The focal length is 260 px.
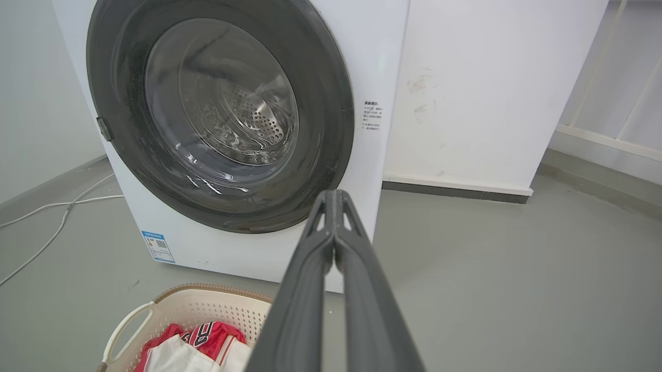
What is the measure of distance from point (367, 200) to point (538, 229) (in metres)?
0.87

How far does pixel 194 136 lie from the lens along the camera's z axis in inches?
22.29

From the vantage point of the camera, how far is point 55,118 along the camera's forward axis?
3.369 feet

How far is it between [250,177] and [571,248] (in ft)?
3.64

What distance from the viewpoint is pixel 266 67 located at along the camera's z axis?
445 mm

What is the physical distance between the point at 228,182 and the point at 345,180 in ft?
0.85

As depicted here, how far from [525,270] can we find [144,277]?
1160 millimetres

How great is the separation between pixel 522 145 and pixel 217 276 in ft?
3.86

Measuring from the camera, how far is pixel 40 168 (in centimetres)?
99.5

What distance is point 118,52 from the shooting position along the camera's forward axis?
423 mm

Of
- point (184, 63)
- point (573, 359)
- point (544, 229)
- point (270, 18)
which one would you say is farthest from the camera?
point (544, 229)

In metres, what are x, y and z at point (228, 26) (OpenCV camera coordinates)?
(-0.159, -0.250, 0.406)

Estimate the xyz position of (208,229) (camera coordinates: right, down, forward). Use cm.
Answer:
(-29.3, 11.7, 62.7)

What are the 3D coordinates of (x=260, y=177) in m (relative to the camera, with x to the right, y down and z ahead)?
(-0.142, -0.010, 0.542)

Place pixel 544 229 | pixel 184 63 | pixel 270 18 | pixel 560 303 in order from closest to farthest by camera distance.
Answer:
pixel 270 18, pixel 184 63, pixel 560 303, pixel 544 229

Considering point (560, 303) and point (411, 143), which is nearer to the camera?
point (560, 303)

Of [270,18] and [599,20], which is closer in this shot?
[270,18]

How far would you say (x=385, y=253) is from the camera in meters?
0.83

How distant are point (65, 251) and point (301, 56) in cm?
102.7

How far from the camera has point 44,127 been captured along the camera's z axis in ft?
3.25

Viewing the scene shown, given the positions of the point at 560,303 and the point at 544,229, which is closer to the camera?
the point at 560,303

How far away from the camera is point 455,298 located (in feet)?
2.30

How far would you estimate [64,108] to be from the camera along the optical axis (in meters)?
1.05
